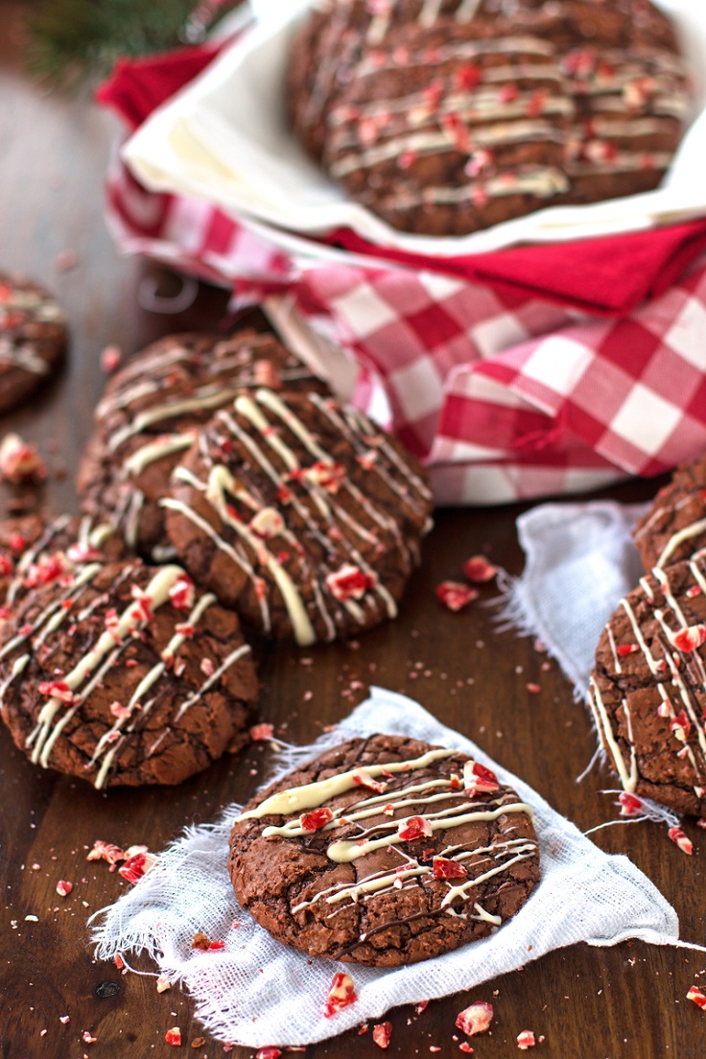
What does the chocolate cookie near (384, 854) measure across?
Somewhere near 7.3 centimetres.
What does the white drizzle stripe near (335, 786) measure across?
Somewhere near 0.4 centimetres.
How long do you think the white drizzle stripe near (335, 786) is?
It measures roughly 5.6 centimetres.
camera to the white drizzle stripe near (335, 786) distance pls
About 43.2 centimetres from the camera.
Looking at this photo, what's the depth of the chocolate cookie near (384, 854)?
Close to 41.6 centimetres.
